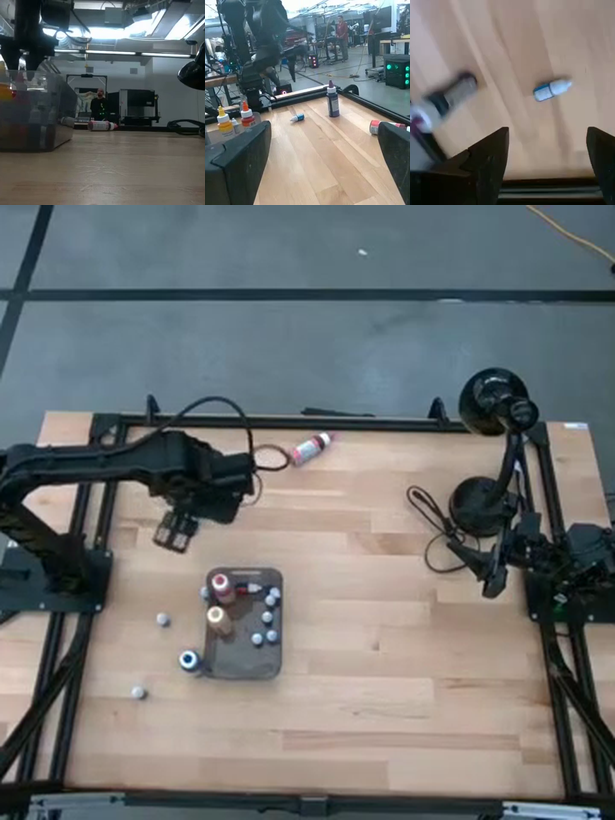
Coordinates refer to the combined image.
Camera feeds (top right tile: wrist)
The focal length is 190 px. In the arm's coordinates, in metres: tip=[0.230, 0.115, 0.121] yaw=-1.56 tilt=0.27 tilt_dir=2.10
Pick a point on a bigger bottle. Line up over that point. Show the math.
Bigger bottle: pixel (442, 104)
Spot straight below the gripper: (566, 71)
Error right in the image ≈ -0.121 m
Error up in the image ≈ -0.022 m
Image right, in the arm's axes = (cos(yaw), sin(yaw)) = (cos(-1.56), sin(-1.56)) = (0.011, -1.000)
Image up, in the arm's axes = (-sin(yaw), cos(yaw)) = (1.000, 0.011)
Move = error right × image right + error up × image up = -0.121 × (0.011, -1.000) + (-0.022) × (1.000, 0.011) = (-0.023, 0.121) m
Goal = tip + move = (0.230, 0.115) + (-0.023, 0.121) = (0.207, 0.236) m
Length of the move = √((-0.023)² + 0.121²) = 0.123 m
Already lined up (within 0.02 m)? 0.123 ≥ 0.02, so no
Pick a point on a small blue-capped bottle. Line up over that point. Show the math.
Small blue-capped bottle: pixel (552, 89)
Spot straight below the gripper: (566, 71)
Error right in the image ≈ -0.013 m
Error up in the image ≈ -0.019 m
Image right, in the arm's axes = (cos(yaw), sin(yaw)) = (cos(-1.56), sin(-1.56)) = (0.011, -1.000)
Image up, in the arm's axes = (-sin(yaw), cos(yaw)) = (1.000, 0.011)
Move = error right × image right + error up × image up = -0.013 × (0.011, -1.000) + (-0.019) × (1.000, 0.011) = (-0.019, 0.013) m
Goal = tip + move = (0.230, 0.115) + (-0.019, 0.013) = (0.211, 0.128) m
Length of the move = √((-0.019)² + 0.013²) = 0.023 m
Already lined up (within 0.02 m)? 0.023 ≥ 0.02, so no
